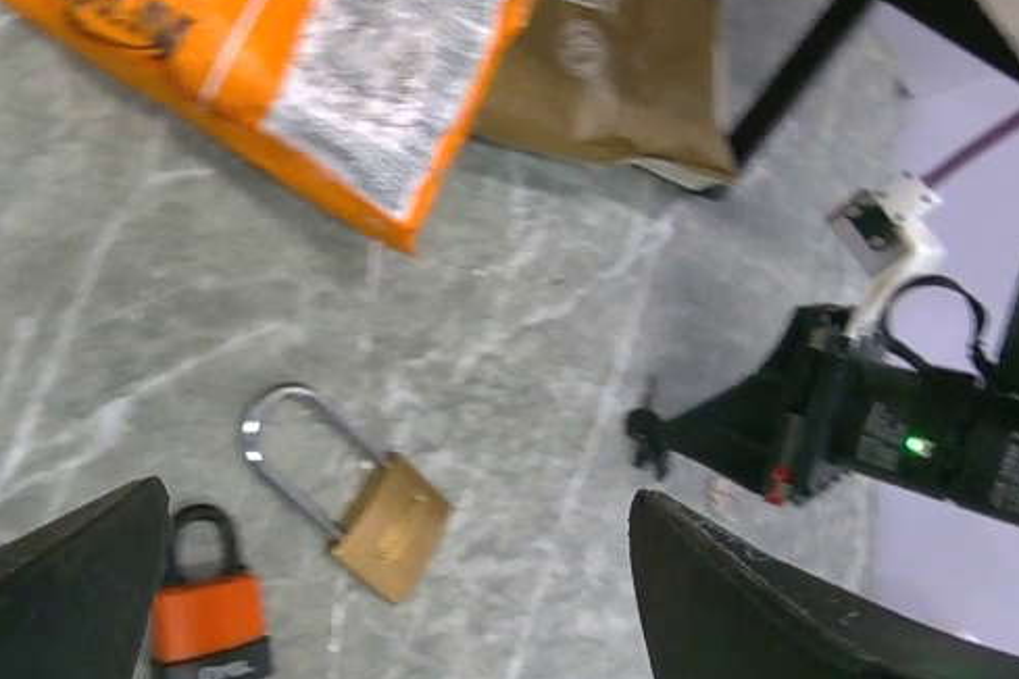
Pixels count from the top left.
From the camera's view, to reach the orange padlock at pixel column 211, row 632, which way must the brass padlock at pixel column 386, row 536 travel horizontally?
left

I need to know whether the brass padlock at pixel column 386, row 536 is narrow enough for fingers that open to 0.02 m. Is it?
No

